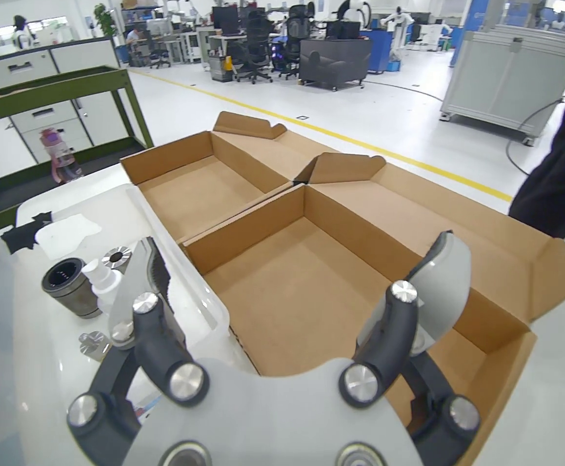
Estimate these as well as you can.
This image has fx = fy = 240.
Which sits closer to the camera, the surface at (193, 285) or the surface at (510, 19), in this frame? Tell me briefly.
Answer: The surface at (193, 285) sits closer.
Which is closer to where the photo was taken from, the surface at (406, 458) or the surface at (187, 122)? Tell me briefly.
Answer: The surface at (406, 458) sits closer.
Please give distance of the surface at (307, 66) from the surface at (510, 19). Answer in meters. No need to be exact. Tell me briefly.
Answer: Just about 2.4 meters.
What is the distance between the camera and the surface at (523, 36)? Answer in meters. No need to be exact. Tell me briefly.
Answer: It's about 1.6 meters away.
